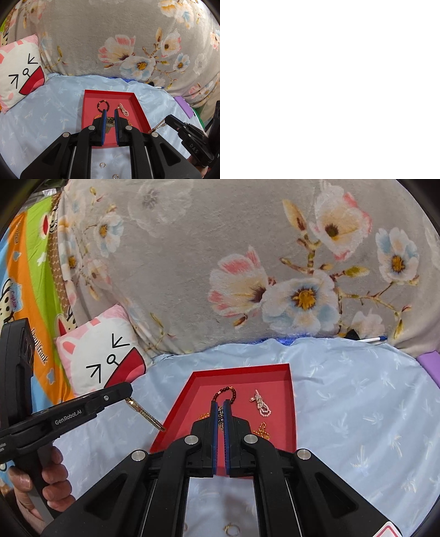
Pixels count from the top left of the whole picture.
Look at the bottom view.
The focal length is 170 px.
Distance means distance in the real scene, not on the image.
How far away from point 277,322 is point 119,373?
553 mm

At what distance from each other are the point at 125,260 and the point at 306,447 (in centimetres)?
67.9

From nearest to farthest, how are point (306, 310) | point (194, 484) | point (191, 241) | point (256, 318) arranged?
point (194, 484)
point (191, 241)
point (306, 310)
point (256, 318)

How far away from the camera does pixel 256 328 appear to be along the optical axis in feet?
1.631

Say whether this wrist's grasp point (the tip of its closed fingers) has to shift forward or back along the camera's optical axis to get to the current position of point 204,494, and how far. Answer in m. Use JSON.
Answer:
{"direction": "forward", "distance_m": 0.084}

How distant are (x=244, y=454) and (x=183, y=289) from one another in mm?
480

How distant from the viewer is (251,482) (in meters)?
0.215

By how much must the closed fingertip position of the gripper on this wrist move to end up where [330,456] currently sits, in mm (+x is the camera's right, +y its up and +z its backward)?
(176, -114, -74)

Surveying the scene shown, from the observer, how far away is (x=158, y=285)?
46.0cm

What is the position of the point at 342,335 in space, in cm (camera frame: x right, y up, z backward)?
(37.1, 8.7, -42.2)

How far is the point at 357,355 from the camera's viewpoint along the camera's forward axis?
0.321 meters

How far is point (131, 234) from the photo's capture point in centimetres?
34.0

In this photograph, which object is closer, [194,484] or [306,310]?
[194,484]

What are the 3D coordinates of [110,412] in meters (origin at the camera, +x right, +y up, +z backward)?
(-0.361, -0.159, -0.457)

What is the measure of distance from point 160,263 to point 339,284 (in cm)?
48.4

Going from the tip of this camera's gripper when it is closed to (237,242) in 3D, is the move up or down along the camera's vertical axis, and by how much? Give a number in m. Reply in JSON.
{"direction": "up", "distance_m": 0.318}

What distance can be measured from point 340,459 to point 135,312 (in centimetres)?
74.2

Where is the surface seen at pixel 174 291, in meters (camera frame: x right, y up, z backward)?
(-0.139, 0.218, -0.465)

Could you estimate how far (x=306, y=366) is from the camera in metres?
0.369

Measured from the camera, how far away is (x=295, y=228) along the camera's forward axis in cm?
25.6

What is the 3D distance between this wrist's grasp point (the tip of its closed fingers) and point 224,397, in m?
0.272

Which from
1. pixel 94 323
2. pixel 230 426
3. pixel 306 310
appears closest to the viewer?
pixel 230 426

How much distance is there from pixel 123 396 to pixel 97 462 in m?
0.321

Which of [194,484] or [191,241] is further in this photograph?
[191,241]

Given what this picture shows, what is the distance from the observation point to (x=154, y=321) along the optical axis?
57.3cm

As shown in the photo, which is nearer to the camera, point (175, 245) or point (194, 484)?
point (194, 484)

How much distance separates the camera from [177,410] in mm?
357
